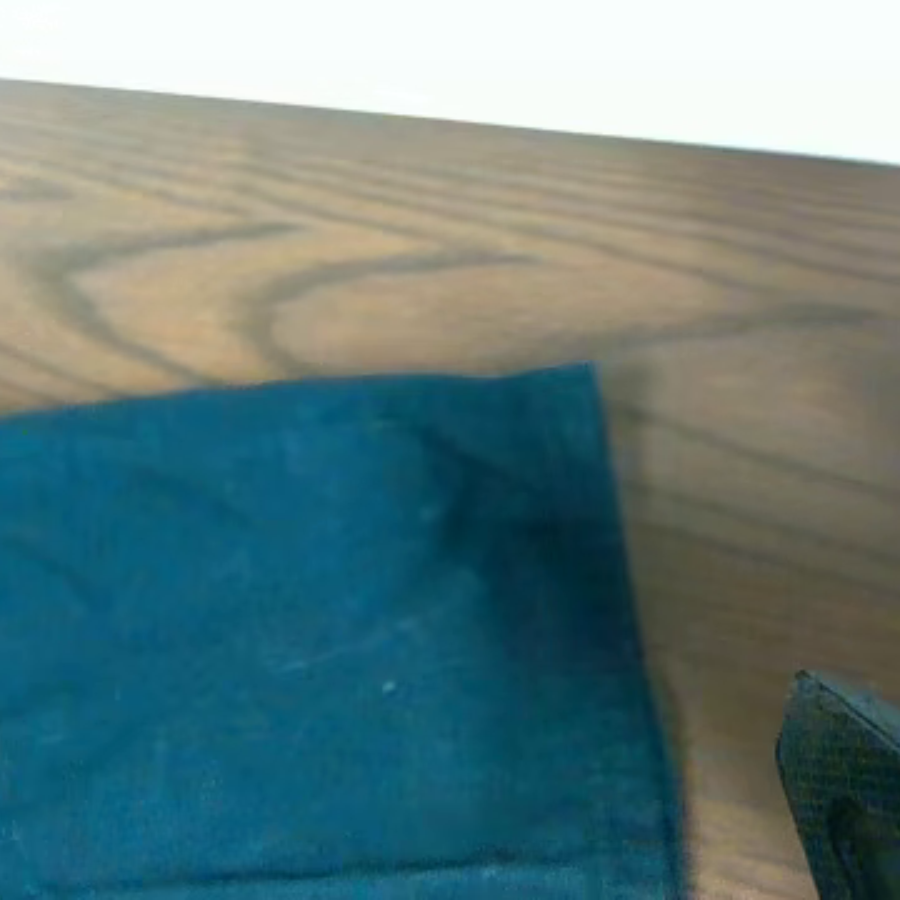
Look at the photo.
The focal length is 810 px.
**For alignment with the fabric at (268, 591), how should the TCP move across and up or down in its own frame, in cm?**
It's 3.4 centimeters to the left and 7.3 centimeters down in the gripper's frame.

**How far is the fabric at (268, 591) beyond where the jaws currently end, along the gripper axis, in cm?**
Estimated 13.7 centimeters.

